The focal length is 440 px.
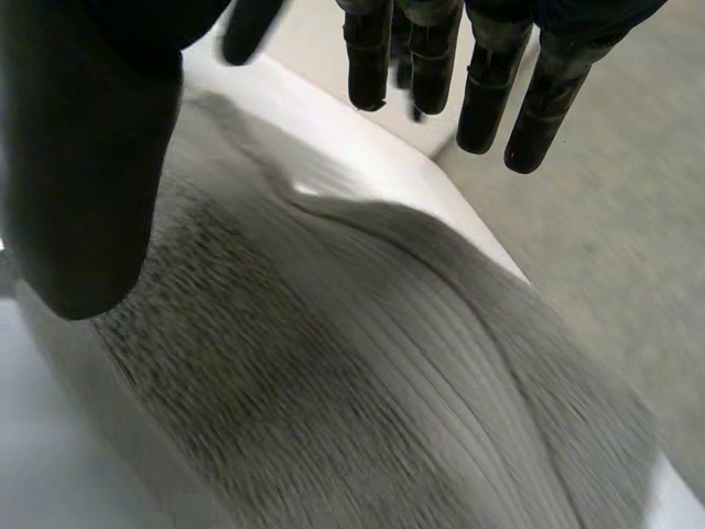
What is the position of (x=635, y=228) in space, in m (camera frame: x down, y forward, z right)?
(-0.046, 0.608, 0.404)

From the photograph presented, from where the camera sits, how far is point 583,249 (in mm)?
653

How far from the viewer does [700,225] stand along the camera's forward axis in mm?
555

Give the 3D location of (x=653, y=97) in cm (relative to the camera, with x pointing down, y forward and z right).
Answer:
(-23.9, 62.8, 44.6)

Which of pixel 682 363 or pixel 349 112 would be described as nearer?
pixel 682 363

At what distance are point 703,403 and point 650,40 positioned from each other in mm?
524

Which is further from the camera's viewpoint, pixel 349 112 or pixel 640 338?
pixel 349 112

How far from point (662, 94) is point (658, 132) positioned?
0.059m

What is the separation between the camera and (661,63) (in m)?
0.631

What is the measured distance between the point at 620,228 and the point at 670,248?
68mm

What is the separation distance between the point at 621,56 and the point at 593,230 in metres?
0.283

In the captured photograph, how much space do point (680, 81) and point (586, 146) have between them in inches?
5.47

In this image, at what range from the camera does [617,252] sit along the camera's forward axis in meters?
0.617

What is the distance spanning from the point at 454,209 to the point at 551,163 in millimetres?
191

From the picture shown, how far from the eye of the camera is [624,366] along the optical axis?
581mm

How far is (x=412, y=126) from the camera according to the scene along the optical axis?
32.61 inches

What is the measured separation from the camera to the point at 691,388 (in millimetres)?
525

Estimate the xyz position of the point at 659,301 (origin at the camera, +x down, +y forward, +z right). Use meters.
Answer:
(0.054, 0.568, 0.411)

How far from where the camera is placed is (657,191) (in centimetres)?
59.9

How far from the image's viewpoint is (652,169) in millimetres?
608
